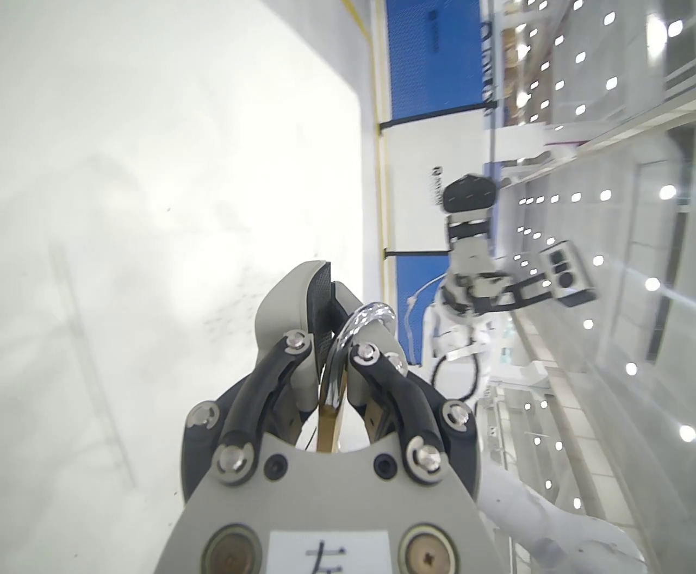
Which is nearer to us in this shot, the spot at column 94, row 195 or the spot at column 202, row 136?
The spot at column 94, row 195.

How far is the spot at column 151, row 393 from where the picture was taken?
It's about 20.6cm away.

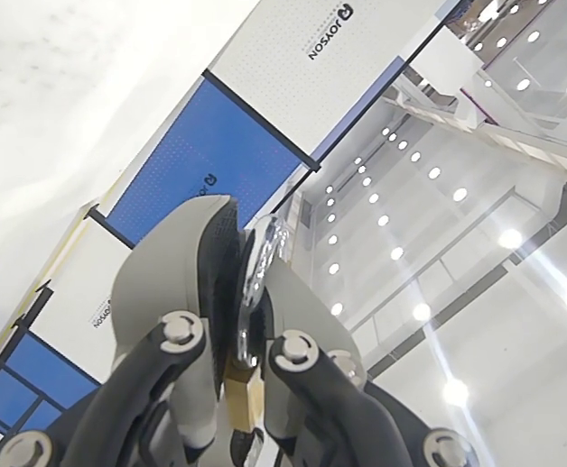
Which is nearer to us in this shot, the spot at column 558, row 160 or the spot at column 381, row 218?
The spot at column 558, row 160.

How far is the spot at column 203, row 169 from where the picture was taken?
It's about 351.5cm away.

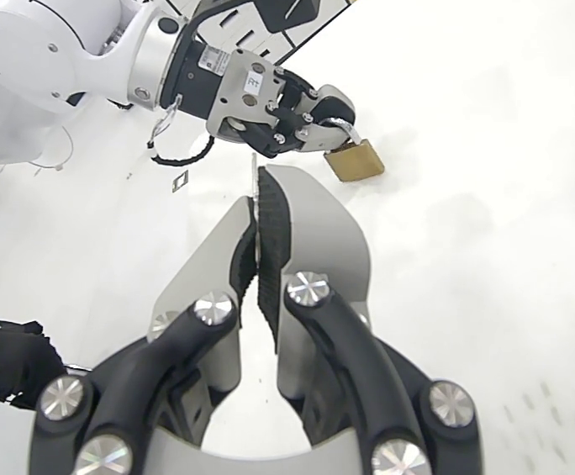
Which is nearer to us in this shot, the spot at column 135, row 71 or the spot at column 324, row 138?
The spot at column 135, row 71.

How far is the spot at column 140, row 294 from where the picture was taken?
It's about 213.4cm away.

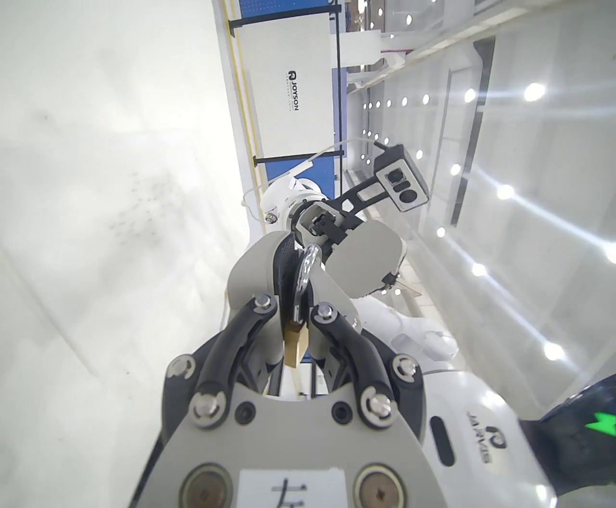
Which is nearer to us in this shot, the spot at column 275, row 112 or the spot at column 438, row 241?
The spot at column 275, row 112.

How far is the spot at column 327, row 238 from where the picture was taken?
It's about 21.5cm away.

